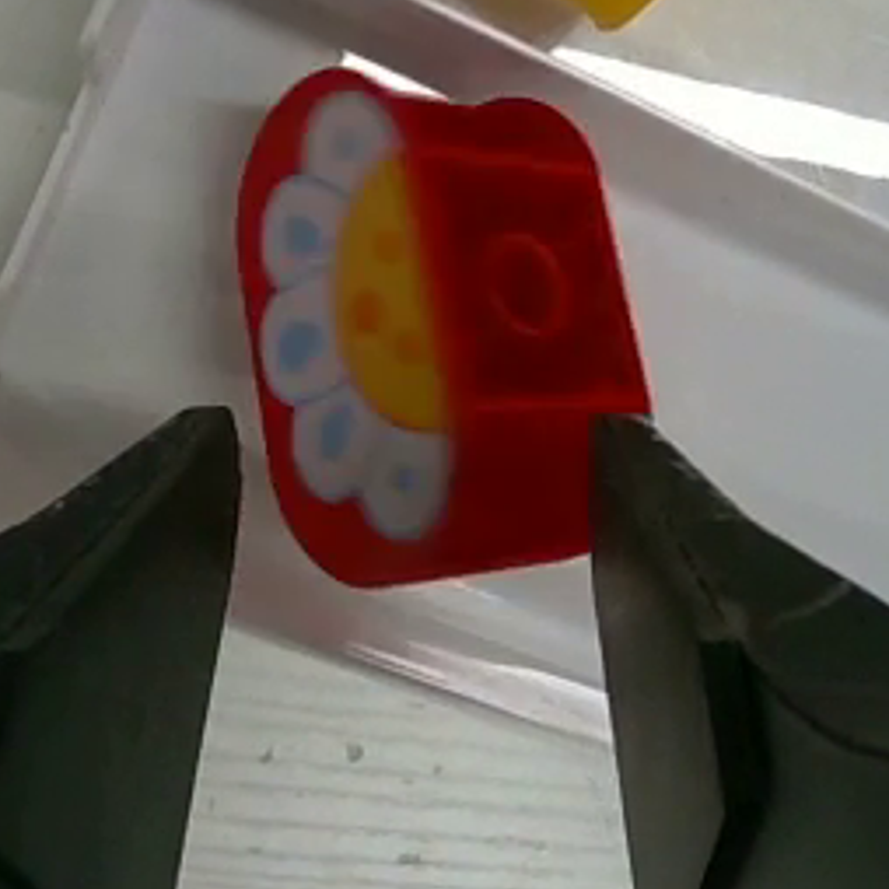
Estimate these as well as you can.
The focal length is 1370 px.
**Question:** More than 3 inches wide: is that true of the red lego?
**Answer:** No.

